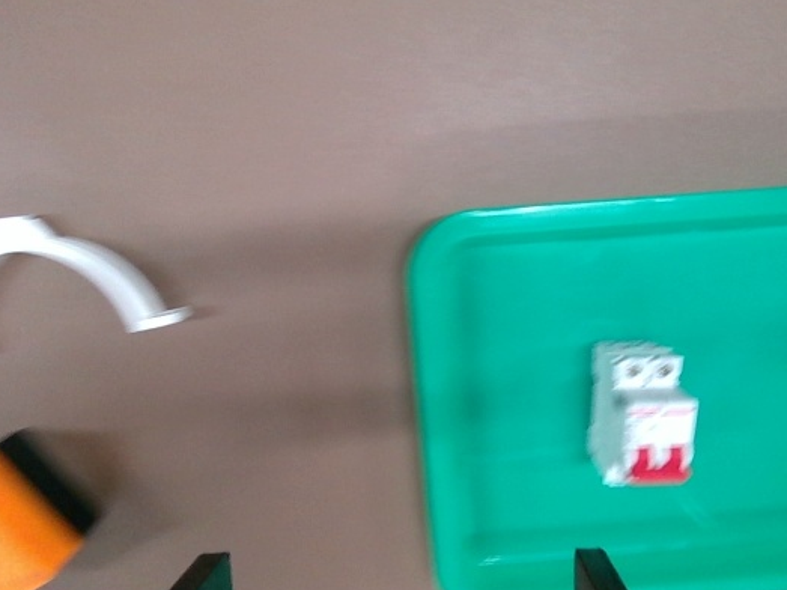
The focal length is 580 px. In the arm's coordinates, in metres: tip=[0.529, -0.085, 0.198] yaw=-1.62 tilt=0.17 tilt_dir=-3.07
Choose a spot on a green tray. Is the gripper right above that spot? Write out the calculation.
Green tray: at (784, 289)
Spot straight below the gripper: (412, 368)
Gap right in the image: about 0.223 m
Gap up in the image: about 0.037 m
Image right, in the arm's axes = (cos(yaw), sin(yaw)) = (cos(-1.62), sin(-1.62)) = (-0.049, -0.999)
Image up, in the arm's axes = (-sin(yaw), cos(yaw)) = (0.999, -0.049)
Move = gap right * image right + gap up * image up = 0.223 * (-0.049, -0.999) + 0.037 * (0.999, -0.049) = (0.026, -0.225) m
New position = tip + move = (0.529, -0.085) + (0.026, -0.225) = (0.555, -0.310) m
Distance to move = sqrt(0.026^2 + (-0.225)^2) = 0.226 m
Lined up (within 0.02 m)? 0.226 >= 0.02, so no
